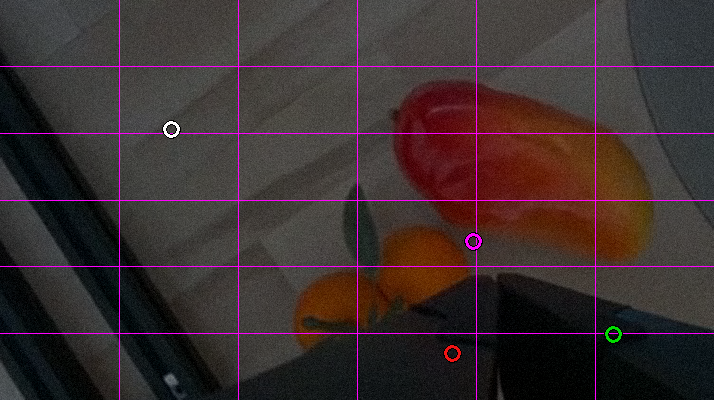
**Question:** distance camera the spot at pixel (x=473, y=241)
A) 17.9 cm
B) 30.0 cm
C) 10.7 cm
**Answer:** B

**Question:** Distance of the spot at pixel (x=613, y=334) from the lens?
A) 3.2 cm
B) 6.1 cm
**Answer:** B

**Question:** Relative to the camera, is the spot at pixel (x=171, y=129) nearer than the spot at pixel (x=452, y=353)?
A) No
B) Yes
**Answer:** A

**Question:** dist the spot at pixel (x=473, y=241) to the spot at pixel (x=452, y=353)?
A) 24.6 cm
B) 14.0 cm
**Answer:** A

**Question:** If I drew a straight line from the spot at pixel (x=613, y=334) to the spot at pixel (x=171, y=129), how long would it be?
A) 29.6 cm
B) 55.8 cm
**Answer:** A

